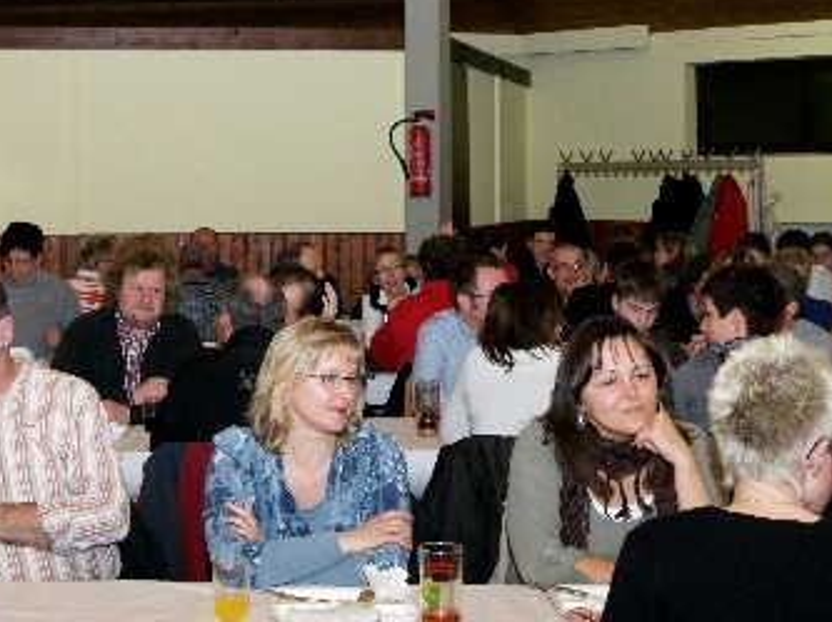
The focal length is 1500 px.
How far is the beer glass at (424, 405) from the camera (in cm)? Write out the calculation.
Endpoints: (425, 380), (428, 437)
Actual size: about 16.3 cm
Size in the image = sqrt((428 - 425)^2 + (437 - 380)^2) = 57 px
Distance from the camera = focal length * actual size / size in the image = 1500 * 16.3 / 57 = 428.9 cm
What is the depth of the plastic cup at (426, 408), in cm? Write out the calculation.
Endpoints: (425, 380), (428, 436)
Actual size: about 16.1 cm
Size in the image = sqrt((428 - 425)^2 + (436 - 380)^2) = 56 px
Distance from the camera = focal length * actual size / size in the image = 1500 * 16.1 / 56 = 431.3 cm
